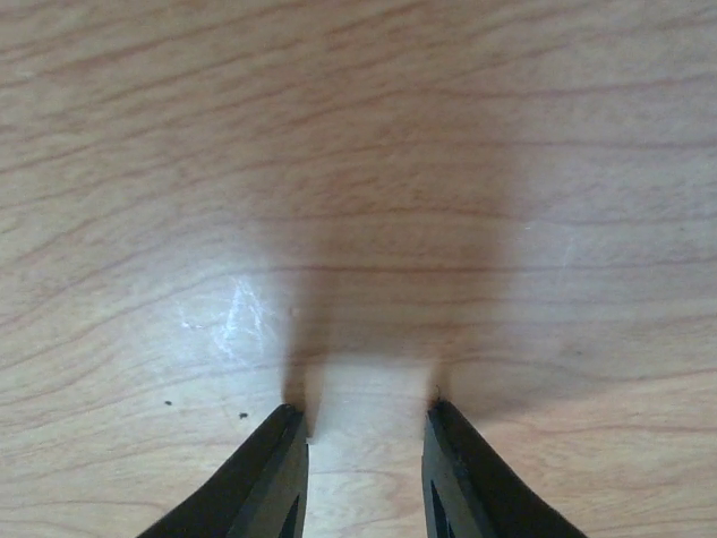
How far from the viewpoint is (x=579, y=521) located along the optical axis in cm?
11.1

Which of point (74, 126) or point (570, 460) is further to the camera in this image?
point (570, 460)

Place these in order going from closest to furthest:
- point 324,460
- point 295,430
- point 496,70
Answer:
1. point 496,70
2. point 295,430
3. point 324,460

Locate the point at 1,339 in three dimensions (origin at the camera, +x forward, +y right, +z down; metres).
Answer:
(0.090, -0.073, 0.014)

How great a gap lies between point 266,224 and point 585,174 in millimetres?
51

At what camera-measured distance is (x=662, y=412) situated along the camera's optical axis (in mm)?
91

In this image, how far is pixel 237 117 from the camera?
6.6 cm

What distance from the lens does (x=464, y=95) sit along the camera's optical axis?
0.207 feet

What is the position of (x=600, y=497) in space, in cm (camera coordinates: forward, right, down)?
(10.5, 5.8, 5.5)

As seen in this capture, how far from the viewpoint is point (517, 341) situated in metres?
0.08

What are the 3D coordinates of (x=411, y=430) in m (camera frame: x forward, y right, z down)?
(0.097, 0.012, 0.035)

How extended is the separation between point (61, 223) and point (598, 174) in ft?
0.29

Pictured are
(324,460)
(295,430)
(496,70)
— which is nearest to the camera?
(496,70)

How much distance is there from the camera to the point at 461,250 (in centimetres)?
7.5

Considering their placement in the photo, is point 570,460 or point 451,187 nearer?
point 451,187

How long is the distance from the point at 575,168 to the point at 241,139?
0.05 m

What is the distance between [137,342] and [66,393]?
25 mm

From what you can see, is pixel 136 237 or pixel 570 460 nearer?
pixel 136 237

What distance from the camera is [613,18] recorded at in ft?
0.19

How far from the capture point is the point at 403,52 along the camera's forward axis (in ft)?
0.20

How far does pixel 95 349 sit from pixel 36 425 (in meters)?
0.03

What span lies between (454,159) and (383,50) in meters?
0.02

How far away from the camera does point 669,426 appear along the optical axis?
9.3cm
